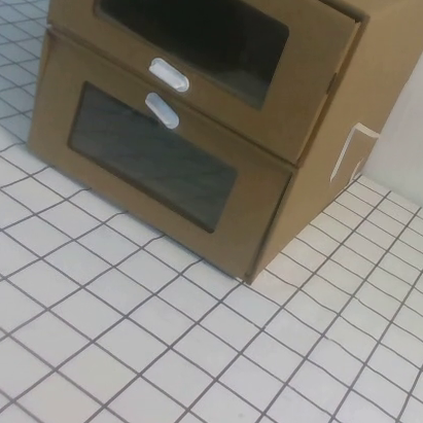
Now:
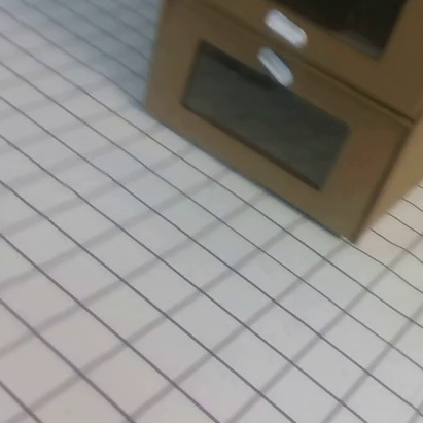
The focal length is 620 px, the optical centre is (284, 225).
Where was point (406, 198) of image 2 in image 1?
[298, 236]
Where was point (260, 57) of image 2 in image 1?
[147, 101]
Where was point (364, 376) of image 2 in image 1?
[260, 417]
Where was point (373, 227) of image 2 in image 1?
[266, 267]
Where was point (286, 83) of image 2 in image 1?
[173, 128]
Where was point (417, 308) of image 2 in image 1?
[310, 345]
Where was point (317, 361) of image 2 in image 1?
[213, 406]
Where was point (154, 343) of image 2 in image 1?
[42, 399]
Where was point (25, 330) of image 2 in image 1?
out of view
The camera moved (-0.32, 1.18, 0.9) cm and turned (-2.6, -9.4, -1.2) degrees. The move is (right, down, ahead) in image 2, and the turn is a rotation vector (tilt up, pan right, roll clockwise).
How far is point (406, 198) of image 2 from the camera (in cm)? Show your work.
Same point in image 1: (298, 236)
Lens distortion: small
Without the rotation = (298, 236) rotated by (2.6, 9.4, 1.2) degrees = (401, 209)
Shift in y = 209 − 198 = 11 px
Pixels from centre = 209 − 225 = -16 px
Depth = (focal length × move down − pixels from centre × move ahead) ÷ shift = (620 × 1.18 − (-16) × 0.9) ÷ 11 = (731.6 − (-14.4)) ÷ 11 = 746 ÷ 11 = 67.8 cm
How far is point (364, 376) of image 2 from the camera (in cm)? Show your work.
Same point in image 1: (260, 417)
Lens distortion: small
Without the rotation = (260, 417) rotated by (2.6, 9.4, 1.2) degrees = (358, 388)
Shift in y = 388 − 376 = 12 px
Pixels from centre = 388 − 225 = 163 px
Depth = (focal length × move down − pixels from centre × move ahead) ÷ shift = (620 × 1.18 − 163 × 0.9) ÷ 12 = (731.6 − 146.7) ÷ 12 = 584.9 ÷ 12 = 48.7 cm
